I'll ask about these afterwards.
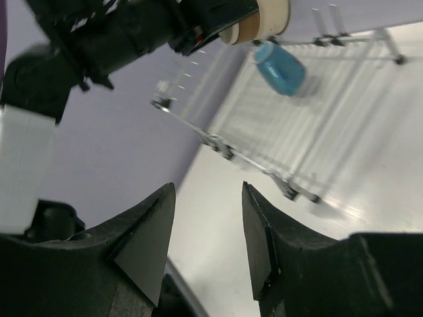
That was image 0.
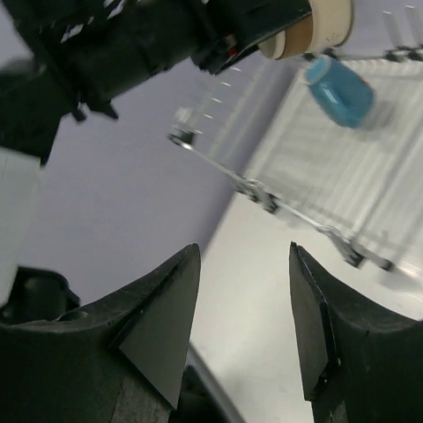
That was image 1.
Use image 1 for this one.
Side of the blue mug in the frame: right.
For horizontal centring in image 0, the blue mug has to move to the left.
